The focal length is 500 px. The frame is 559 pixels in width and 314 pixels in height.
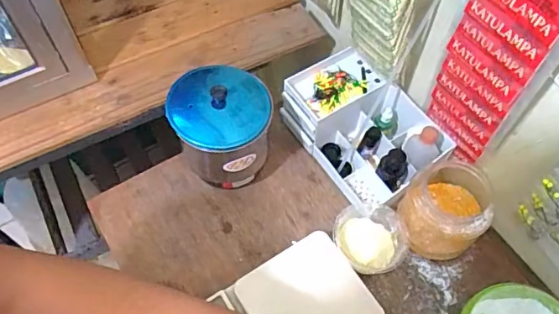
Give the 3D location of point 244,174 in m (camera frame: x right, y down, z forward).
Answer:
(-0.050, 0.024, 0.709)

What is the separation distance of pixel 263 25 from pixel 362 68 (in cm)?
18.0

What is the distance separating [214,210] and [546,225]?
1.461 ft

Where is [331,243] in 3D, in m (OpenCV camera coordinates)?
(0.072, 0.119, 0.681)

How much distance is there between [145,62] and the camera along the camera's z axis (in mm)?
784

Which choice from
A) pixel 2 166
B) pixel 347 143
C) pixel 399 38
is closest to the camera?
pixel 399 38

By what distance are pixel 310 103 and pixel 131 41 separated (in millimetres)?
313

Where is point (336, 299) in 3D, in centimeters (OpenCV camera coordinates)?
(7.4, 18.5, 64.9)

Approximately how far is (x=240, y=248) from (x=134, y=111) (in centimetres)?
25.9

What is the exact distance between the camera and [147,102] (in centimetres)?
74.9

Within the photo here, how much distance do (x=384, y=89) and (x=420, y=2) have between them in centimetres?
14.0

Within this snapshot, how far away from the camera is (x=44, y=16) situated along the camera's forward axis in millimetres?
658

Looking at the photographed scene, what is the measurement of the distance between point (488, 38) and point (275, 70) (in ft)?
1.204

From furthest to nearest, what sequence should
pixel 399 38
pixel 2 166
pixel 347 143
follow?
pixel 347 143 > pixel 2 166 > pixel 399 38

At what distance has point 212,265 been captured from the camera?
709 mm

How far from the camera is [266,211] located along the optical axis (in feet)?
2.474

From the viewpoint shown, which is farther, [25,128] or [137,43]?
[137,43]

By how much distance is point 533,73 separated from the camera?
19.54 inches

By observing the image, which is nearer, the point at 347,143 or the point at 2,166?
the point at 2,166

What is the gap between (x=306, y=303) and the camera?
646 millimetres

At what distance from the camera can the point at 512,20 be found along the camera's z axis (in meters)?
0.479

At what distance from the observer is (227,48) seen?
31.57 inches

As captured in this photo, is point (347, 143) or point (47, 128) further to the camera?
point (347, 143)
